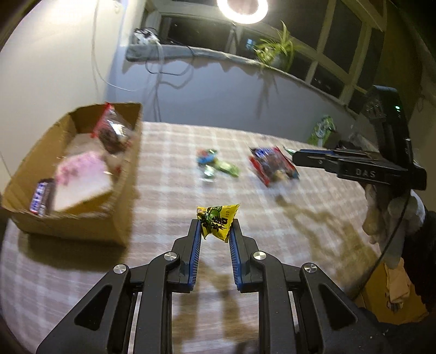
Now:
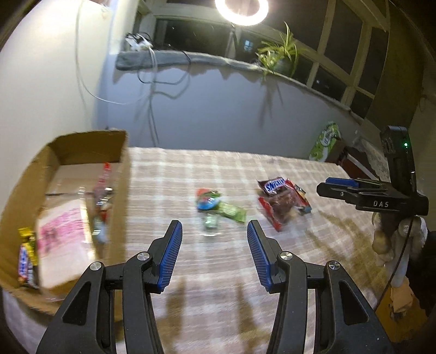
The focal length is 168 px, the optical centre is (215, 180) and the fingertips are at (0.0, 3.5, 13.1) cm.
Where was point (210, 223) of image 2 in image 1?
[208, 173]
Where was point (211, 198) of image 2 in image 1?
[209, 154]
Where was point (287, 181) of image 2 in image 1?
[276, 148]
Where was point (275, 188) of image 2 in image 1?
[265, 154]
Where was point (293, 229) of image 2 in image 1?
[282, 188]
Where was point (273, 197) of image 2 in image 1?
[263, 158]
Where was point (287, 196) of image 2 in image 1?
[275, 157]
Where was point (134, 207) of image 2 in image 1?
[144, 161]
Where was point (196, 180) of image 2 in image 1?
[197, 145]
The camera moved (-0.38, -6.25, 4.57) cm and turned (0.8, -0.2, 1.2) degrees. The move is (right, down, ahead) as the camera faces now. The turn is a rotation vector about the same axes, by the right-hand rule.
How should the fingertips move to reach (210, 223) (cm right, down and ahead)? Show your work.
In image 1: (208, 173)
Lens distortion: small
Corrected for the turn = (208, 173) rotated by (-0.8, 0.2, -1.2) degrees = (208, 175)
Parallax in y = 175 - 223 = -48 px
Pixels from centre = 175 - 180 = -5 px
Depth = (focal length · move down - pixels from centre · move ahead) / parallax = (168 · (-6.25) - (-5) · 4.57) / (-48) = (-1050 - (-22.85)) / (-48) = -1027.15 / (-48) = 21.4 cm
Right of the camera ≈ -0.5 cm
Down from the camera ≈ 5.6 cm
Offset = (right, down, depth) - fingertips = (-0.5, 5.6, 21.4) - (0.0, 3.5, 13.1) = (-0.5, 2.1, 8.3) cm
Would the fingertips close on that exact spot? no
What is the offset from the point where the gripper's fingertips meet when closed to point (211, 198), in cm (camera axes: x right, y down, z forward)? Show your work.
In image 1: (209, 154)
Lens distortion: small
Corrected for the turn = (209, 154) rotated by (-0.8, 0.2, -1.2) degrees = (209, 157)
Parallax in y = 157 - 198 = -41 px
Pixels from centre = 157 - 180 = -23 px
Depth = (focal length · move down - pixels from centre · move ahead) / parallax = (168 · (-6.25) - (-23) · 4.57) / (-41) = (-1050 - (-105.11)) / (-41) = -944.89 / (-41) = 23.0 cm
Right of the camera = (x - centre x) · depth / focal length = (211 - 215) · 23.0 / 168 = -0.5 cm
Down from the camera = (y - centre y) · depth / focal length = (198 - 180) · 23.0 / 168 = 2.5 cm
Offset = (right, down, depth) - fingertips = (-0.5, 2.5, 23.0) - (0.0, 3.5, 13.1) = (-0.5, -1.0, 9.9) cm
Would the fingertips close on that exact spot? no
